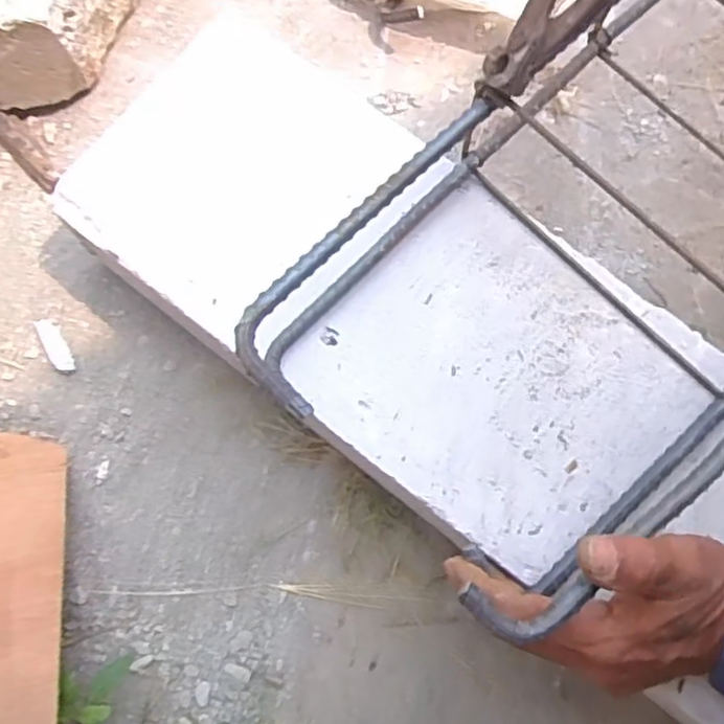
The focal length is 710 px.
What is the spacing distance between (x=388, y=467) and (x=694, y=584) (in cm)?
18.1

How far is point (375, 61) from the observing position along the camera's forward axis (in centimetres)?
63.5

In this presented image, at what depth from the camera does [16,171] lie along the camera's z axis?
596mm

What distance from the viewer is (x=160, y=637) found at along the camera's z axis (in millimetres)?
509

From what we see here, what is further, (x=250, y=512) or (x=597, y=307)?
(x=250, y=512)

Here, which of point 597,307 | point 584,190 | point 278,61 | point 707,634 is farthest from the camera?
point 584,190

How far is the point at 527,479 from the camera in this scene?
44.6 cm

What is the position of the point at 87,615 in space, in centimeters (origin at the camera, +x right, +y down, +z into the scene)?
(-19.7, 18.2, 51.1)

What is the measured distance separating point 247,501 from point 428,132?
35.0cm

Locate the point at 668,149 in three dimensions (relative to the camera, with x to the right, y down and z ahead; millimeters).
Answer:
(266, -185, 619)

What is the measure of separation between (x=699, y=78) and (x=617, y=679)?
0.516 metres

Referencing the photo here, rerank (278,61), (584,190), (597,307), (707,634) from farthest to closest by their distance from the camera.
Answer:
(584,190), (278,61), (597,307), (707,634)

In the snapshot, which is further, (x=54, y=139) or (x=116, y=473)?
(x=54, y=139)

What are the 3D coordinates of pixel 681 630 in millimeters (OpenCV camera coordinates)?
(161, 135, 359)

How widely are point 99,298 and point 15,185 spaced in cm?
12.5

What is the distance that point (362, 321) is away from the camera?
0.468 m

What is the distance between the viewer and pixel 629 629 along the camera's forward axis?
1.174ft

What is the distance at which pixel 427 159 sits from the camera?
401 millimetres

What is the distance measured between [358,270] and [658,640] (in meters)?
0.270

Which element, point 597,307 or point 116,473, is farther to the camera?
point 116,473

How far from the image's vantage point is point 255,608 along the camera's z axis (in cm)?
51.8

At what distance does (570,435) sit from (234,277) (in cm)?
24.1

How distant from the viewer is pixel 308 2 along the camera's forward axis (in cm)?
65.5
